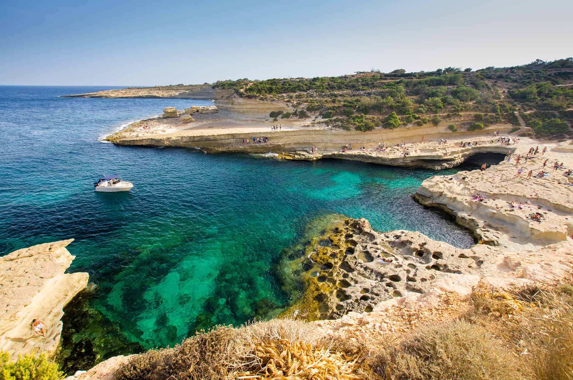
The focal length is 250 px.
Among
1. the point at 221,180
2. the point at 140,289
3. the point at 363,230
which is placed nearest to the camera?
the point at 140,289

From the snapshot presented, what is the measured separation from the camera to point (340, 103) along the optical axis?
48812 mm

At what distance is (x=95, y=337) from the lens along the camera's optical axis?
40.5ft

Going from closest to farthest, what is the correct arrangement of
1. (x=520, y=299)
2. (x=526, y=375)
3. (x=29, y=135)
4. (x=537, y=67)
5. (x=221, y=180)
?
1. (x=526, y=375)
2. (x=520, y=299)
3. (x=221, y=180)
4. (x=29, y=135)
5. (x=537, y=67)

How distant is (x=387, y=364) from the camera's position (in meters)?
6.17

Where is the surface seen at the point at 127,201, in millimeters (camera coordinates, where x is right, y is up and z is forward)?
(-15684, -1121, 24469)

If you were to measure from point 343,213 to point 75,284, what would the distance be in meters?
19.9

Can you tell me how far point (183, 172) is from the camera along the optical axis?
32.2 m

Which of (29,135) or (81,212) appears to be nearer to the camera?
(81,212)

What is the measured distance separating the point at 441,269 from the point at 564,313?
34.5 feet

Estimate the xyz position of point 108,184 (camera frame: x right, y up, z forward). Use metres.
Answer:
(-18.49, 0.62, 25.66)

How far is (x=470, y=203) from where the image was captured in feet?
71.1

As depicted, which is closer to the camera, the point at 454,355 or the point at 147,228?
the point at 454,355

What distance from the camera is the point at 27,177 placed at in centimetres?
2825

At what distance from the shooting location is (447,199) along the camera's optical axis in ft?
76.0

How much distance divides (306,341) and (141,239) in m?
17.0

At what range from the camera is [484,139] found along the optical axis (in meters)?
39.6

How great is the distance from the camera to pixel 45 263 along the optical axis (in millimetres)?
14828

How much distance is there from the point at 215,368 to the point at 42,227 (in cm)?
2214

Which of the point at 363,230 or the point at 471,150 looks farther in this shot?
the point at 471,150

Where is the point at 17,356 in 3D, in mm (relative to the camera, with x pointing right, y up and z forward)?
(-11466, -7097, 10547)

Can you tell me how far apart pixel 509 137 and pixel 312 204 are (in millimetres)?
35901

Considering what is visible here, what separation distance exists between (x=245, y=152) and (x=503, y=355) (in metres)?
38.8
